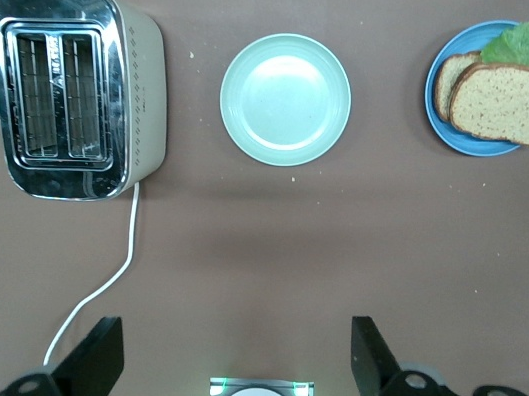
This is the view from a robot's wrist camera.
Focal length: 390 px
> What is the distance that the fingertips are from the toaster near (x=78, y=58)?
The gap is 419 mm.
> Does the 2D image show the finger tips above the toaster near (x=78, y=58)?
No.
